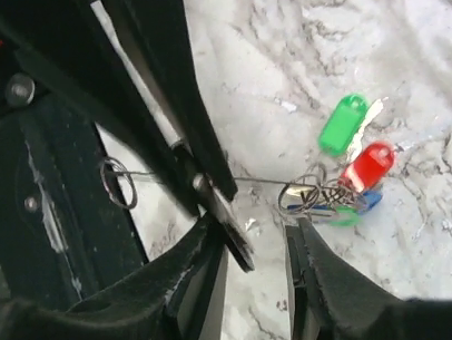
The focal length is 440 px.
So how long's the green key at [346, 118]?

5.0 centimetres.

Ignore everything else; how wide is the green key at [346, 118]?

2.1 centimetres.

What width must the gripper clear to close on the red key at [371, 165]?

2.2 centimetres.

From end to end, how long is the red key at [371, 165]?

4.0 centimetres.

